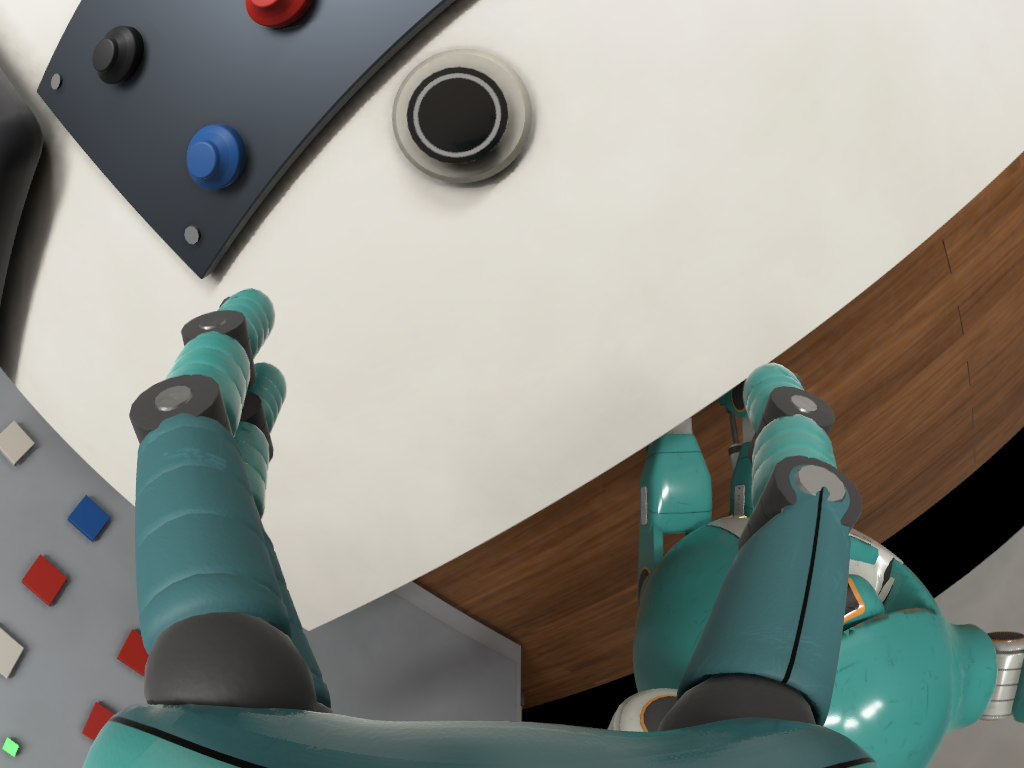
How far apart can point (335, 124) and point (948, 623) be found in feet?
2.581

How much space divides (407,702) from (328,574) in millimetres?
1110

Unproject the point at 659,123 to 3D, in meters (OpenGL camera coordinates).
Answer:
(0.108, 0.191, -0.309)

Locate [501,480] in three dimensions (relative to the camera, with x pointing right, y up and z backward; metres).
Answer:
(-0.011, -0.097, -0.481)

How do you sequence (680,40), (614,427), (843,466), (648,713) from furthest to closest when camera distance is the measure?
(843,466) → (614,427) → (648,713) → (680,40)

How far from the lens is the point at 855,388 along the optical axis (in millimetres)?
1325

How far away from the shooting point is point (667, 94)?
0.975ft

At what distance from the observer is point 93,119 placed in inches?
10.69

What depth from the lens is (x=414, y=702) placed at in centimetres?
136.1

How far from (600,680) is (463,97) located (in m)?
2.758

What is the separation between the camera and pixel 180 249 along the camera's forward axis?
34.1 centimetres

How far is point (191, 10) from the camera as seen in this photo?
23.7 centimetres

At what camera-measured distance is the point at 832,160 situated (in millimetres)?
309

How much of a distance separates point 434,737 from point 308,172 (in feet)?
1.269

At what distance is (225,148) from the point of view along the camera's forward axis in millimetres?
284

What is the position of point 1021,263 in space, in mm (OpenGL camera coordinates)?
(1884, 446, -1037)

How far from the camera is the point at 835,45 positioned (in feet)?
0.849

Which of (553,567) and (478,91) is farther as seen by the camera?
(553,567)

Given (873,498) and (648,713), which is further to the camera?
(873,498)

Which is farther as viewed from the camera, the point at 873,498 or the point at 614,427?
the point at 873,498

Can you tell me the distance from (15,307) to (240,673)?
711mm

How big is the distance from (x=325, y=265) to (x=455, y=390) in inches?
6.17

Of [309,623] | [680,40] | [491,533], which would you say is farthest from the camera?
[309,623]
